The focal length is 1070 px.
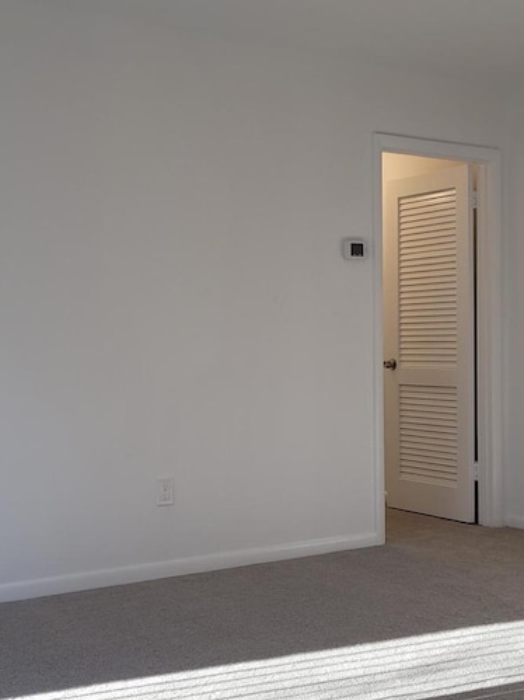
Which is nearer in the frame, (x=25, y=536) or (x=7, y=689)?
(x=7, y=689)

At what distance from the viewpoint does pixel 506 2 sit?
4547mm

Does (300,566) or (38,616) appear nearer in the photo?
(38,616)

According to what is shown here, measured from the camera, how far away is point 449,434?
20.7ft

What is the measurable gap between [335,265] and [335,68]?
3.27 ft

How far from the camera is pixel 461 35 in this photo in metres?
5.04

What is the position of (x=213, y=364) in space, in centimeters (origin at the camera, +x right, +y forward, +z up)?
(-23, 509, -7)

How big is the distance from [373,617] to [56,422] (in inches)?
63.3

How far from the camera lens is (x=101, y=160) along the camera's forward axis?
4792 millimetres

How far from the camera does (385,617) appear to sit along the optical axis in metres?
4.17

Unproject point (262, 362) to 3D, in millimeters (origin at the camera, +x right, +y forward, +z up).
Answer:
(5, 5230, -62)

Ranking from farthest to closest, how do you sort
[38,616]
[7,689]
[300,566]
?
[300,566] → [38,616] → [7,689]

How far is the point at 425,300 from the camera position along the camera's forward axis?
21.1 feet

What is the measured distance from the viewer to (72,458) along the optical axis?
472cm

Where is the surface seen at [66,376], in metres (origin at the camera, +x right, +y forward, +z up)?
(-0.85, 4.71, -0.12)

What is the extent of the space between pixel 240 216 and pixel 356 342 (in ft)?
3.02

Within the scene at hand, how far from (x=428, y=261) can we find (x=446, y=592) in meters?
2.44

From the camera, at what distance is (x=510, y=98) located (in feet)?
19.8

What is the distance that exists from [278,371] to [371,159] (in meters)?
1.23

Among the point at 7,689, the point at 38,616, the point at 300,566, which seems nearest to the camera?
the point at 7,689

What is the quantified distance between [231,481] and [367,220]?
5.05ft

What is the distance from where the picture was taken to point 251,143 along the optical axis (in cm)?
518
